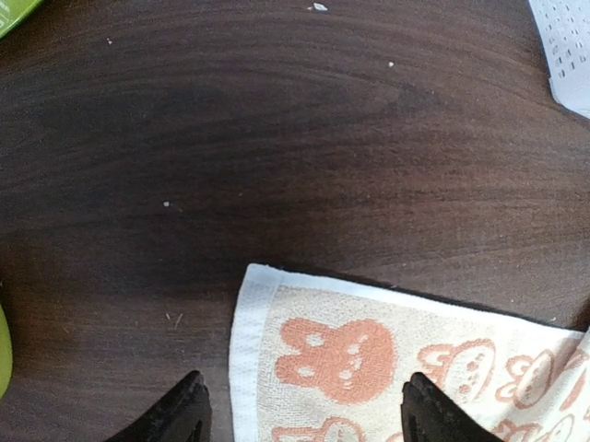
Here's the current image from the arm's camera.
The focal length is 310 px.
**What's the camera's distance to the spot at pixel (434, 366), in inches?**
6.2 inches

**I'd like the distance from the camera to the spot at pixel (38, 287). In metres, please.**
0.132 metres

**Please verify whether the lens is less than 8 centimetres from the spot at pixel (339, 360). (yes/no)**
No

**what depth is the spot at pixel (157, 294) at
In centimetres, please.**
14.2 centimetres

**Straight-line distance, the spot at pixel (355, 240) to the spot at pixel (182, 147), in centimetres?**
9.9 centimetres

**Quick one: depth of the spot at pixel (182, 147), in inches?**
5.7 inches

